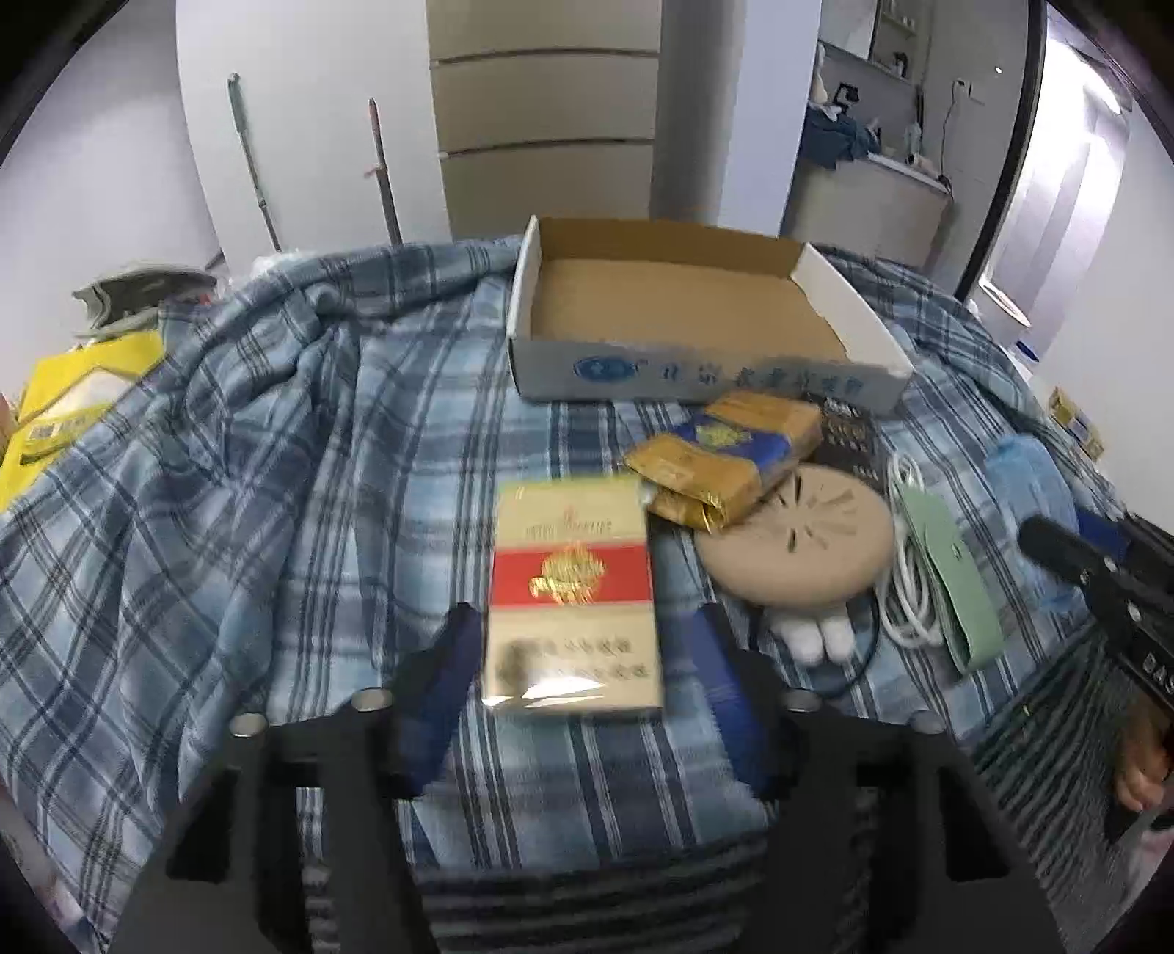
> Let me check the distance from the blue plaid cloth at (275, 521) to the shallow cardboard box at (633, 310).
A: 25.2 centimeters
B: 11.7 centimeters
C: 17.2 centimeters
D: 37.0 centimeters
A
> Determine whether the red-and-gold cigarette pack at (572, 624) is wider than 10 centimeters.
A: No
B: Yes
A
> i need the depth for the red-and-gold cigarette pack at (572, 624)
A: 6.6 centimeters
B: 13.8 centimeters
B
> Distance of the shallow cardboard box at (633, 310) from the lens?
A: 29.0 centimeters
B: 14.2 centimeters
A
